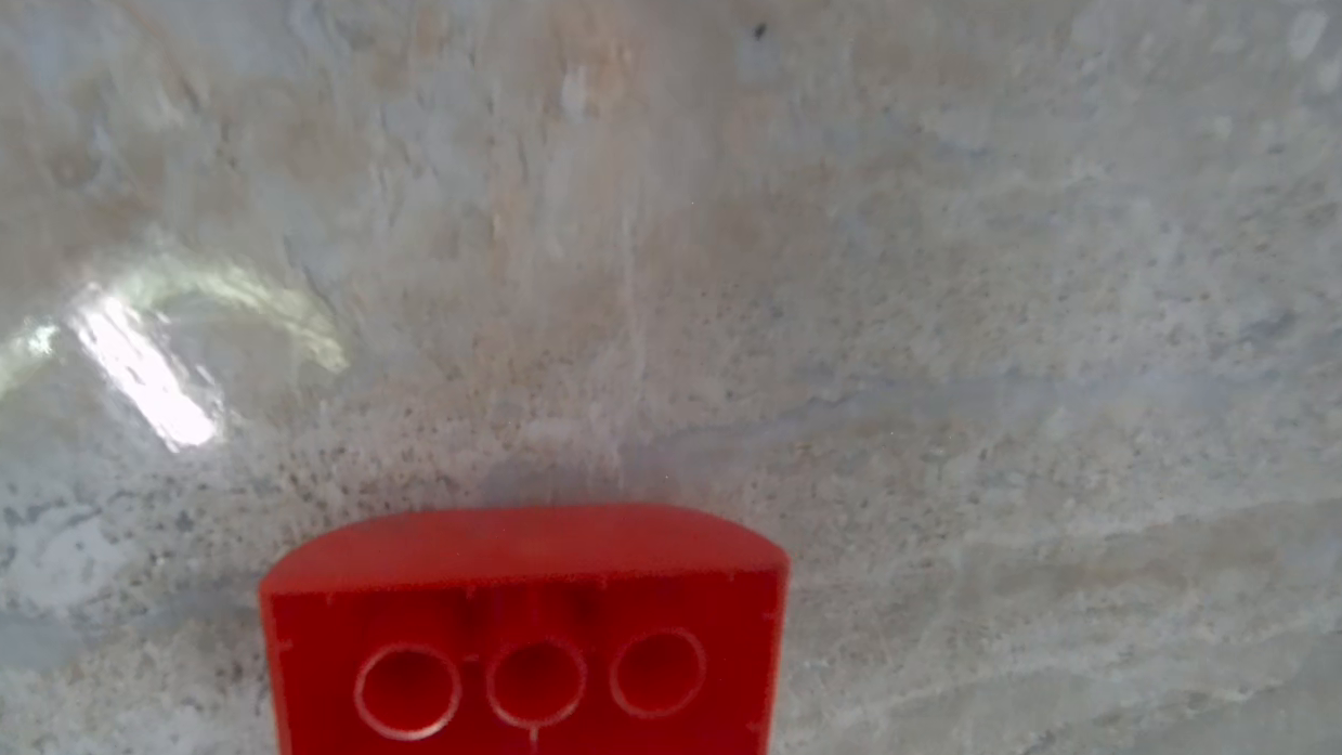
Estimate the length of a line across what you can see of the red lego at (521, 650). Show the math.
Physical size ~ 6.1 cm
Opposite edges: (271, 675), (781, 625)
Size in the image = sqrt((781 - 271)**2 + (675 - 625)**2) = 512 px
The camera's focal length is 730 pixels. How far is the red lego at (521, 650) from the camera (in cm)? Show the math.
Depth = focal length * physical size / size in the image = 730 * 6.1 / 512 = 8.7 cm
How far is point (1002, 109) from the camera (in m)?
0.100
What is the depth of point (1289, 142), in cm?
10.8
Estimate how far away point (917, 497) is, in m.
0.118
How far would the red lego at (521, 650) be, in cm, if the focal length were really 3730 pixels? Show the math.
Depth = focal length * physical size / size in the image = 3730 * 6.1 / 512 = 44.4 cm
